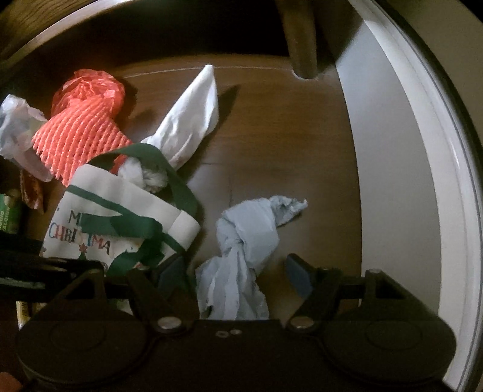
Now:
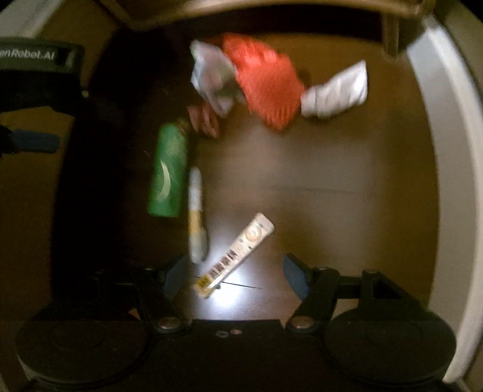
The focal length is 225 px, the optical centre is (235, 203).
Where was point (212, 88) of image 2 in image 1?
[19, 150]
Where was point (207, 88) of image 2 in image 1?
[14, 151]
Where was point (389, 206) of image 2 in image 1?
hidden
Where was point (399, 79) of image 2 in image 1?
[313, 108]
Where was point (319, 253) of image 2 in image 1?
hidden
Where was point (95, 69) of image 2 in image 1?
out of view
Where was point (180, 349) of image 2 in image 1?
on the gripper
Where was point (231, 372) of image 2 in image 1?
on the gripper
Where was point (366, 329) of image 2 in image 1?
on the gripper
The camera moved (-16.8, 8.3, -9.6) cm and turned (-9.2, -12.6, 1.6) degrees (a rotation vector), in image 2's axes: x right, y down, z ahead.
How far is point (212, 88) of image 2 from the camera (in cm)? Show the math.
Match in image 1: (19, 150)
Lens distortion: too large to triangulate
Depth by eye ≈ 28.5 cm
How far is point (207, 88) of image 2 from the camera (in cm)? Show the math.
Match in image 1: (14, 151)
Lens distortion: too large to triangulate
Depth by eye ≈ 28.0 cm
